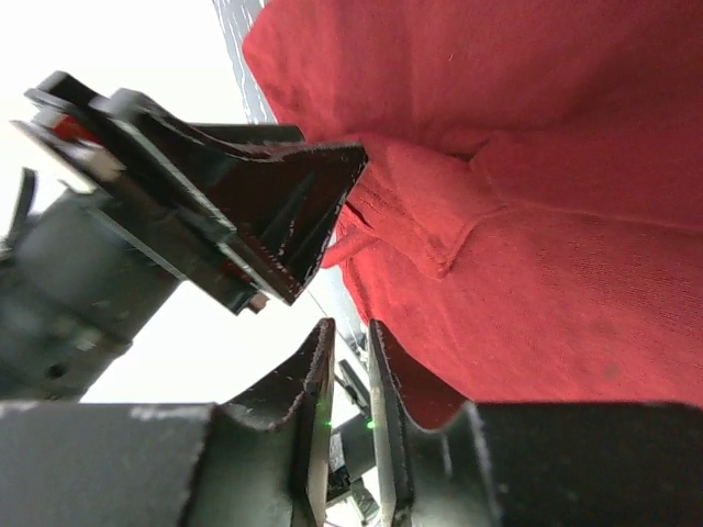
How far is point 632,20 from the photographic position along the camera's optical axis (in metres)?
0.093

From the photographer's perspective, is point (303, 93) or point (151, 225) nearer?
point (151, 225)

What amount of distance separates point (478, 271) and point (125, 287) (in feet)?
0.475

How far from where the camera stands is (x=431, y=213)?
0.190 metres

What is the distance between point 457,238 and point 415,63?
0.074 metres

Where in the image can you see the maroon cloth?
(549, 220)

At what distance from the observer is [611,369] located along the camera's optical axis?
14.8cm

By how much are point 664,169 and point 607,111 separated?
20 millimetres

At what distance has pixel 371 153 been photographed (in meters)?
0.215

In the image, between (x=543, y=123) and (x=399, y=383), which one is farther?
(x=543, y=123)

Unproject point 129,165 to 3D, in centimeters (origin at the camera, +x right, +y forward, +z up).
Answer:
(-7.9, 14.8, 3.6)

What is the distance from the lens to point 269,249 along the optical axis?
18.0cm

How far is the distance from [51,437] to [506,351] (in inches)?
7.81

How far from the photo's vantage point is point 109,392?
0.680m

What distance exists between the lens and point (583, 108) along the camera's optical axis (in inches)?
4.40

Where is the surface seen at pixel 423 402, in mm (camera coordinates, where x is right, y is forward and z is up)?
(12, 76, -24)

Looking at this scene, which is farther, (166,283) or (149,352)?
(149,352)

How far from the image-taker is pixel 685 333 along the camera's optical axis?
0.384 ft
